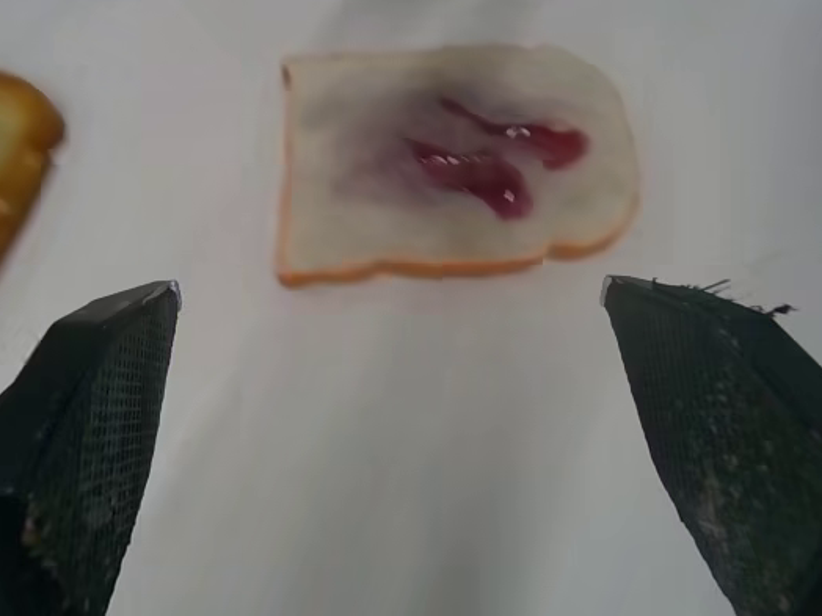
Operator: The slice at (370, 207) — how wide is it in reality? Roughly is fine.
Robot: 13 cm
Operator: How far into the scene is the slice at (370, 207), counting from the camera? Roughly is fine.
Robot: 22 cm
